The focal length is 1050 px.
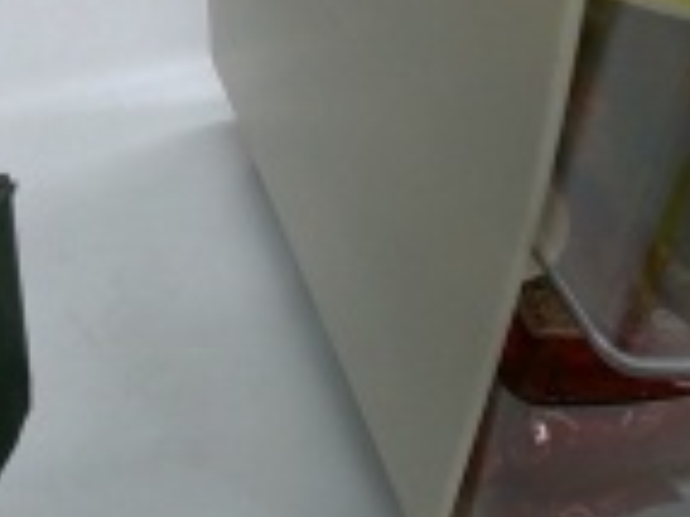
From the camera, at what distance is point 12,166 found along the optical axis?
0.939 feet

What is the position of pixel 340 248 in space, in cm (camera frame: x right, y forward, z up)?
(-0.1, 20.1, 0.2)

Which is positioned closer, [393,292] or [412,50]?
[412,50]

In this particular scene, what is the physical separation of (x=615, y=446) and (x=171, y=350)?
11.3 centimetres

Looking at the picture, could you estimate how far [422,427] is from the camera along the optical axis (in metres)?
0.179

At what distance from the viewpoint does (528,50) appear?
0.360ft

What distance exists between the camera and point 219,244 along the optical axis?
0.890 feet

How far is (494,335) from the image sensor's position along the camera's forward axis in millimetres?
141

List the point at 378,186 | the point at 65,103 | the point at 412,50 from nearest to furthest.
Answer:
1. the point at 412,50
2. the point at 378,186
3. the point at 65,103

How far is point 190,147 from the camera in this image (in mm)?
294

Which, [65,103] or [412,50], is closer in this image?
[412,50]

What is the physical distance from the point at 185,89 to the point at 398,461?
15.4 cm

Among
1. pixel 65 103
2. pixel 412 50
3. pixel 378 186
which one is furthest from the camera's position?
pixel 65 103

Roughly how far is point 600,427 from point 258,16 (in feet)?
0.372

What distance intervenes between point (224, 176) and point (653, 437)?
14.8cm

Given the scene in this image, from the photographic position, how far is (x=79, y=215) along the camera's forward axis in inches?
10.85

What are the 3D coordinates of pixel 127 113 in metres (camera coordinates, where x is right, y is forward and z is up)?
(-0.063, 0.302, 0.043)

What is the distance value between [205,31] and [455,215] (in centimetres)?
20.7

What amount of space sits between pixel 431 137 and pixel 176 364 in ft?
0.399

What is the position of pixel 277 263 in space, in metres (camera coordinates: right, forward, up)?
(-0.017, 0.268, -0.001)

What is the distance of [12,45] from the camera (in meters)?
0.320

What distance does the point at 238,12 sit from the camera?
0.785 feet

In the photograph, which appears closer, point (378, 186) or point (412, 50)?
point (412, 50)
